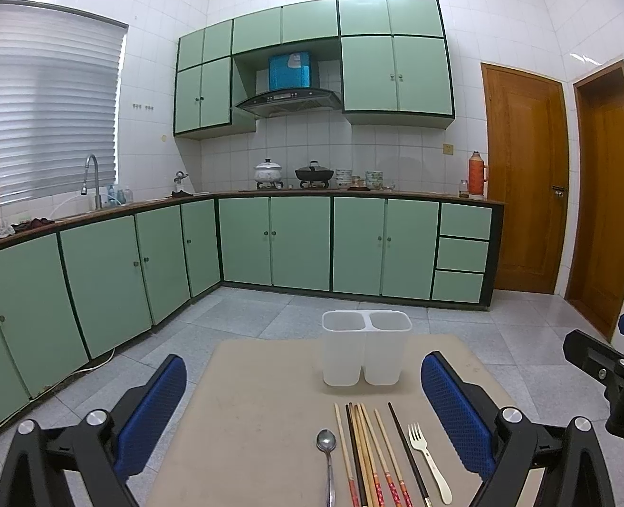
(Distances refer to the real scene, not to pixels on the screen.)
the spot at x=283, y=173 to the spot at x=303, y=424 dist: 8 ft
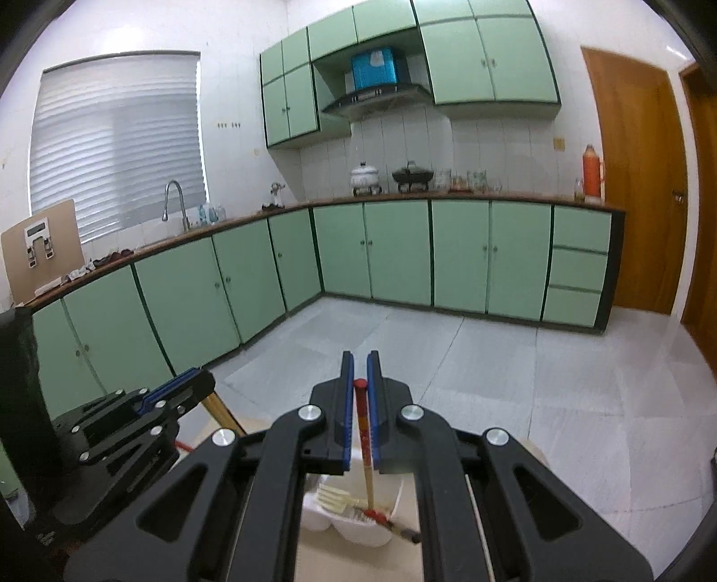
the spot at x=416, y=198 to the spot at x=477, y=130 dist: 3 ft
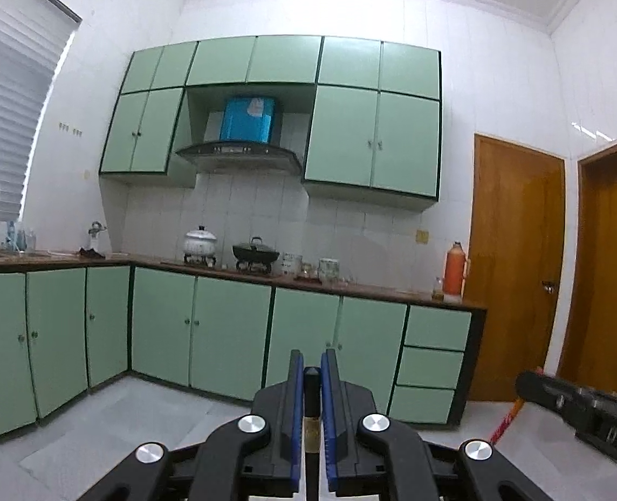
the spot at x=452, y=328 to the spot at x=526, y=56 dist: 9 ft
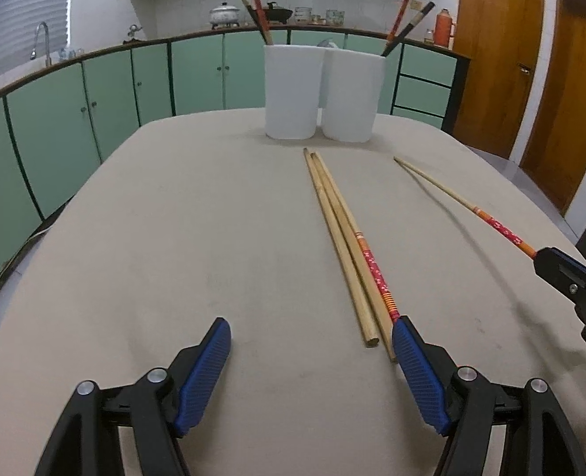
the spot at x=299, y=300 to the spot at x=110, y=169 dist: 1 ft
